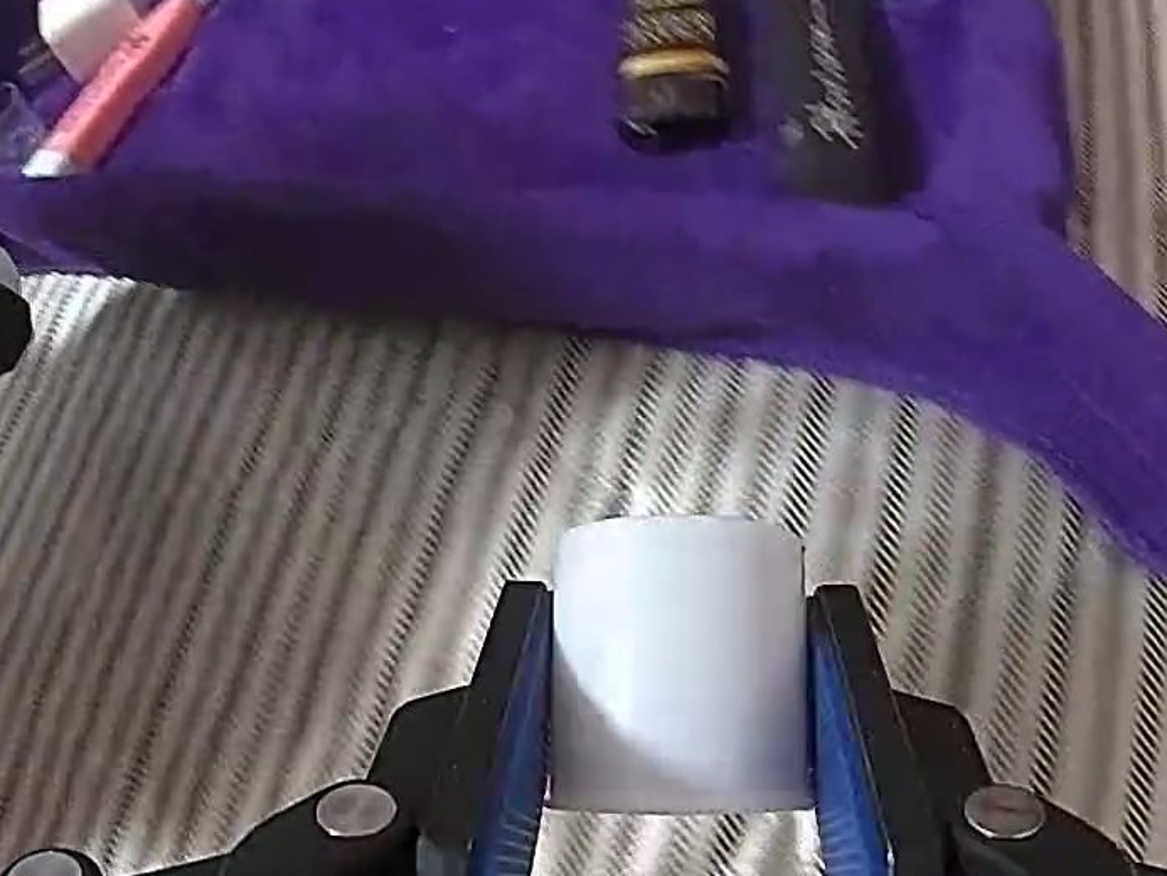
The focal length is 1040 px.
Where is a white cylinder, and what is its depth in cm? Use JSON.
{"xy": [681, 622], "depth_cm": 10.3}
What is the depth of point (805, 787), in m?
0.102
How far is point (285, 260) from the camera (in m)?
0.192
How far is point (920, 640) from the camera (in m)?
0.160
